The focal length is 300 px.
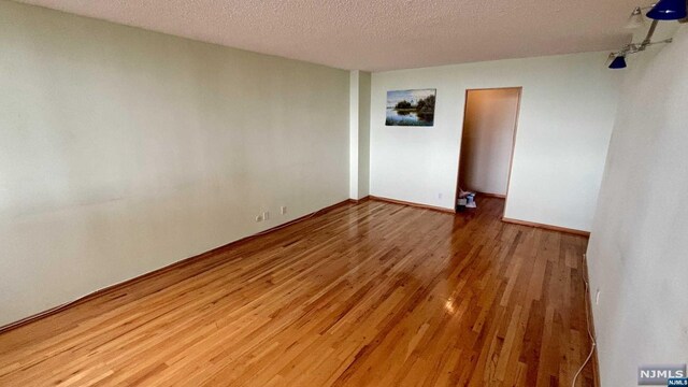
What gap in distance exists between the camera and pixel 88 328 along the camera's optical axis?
228 centimetres

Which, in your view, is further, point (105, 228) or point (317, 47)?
point (317, 47)

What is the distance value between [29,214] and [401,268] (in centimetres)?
320

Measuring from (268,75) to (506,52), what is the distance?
298cm

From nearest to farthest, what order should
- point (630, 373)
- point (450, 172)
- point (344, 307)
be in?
point (630, 373), point (344, 307), point (450, 172)

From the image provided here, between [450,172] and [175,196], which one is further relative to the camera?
[450,172]

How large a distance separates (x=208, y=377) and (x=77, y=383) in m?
0.76

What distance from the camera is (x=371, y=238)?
4.04 m

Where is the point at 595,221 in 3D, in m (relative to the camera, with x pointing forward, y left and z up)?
(3.22, -2.70, -0.31)

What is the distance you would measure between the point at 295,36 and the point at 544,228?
420cm

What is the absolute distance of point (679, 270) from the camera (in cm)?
99

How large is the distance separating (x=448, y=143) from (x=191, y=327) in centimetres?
433

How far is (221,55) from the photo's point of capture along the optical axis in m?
3.28

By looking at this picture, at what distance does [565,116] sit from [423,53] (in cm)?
210

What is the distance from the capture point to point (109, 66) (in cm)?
251

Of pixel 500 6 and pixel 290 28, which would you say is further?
pixel 290 28

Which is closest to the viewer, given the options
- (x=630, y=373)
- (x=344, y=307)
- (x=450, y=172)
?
(x=630, y=373)

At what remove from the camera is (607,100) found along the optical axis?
3658mm

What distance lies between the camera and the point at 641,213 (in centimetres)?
155

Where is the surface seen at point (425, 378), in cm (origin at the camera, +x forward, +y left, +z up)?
(183, -49, -113)

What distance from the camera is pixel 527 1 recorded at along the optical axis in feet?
6.77

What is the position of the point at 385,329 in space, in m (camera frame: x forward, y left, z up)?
(2.27, -0.31, -1.03)

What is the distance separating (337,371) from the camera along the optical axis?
6.20 feet
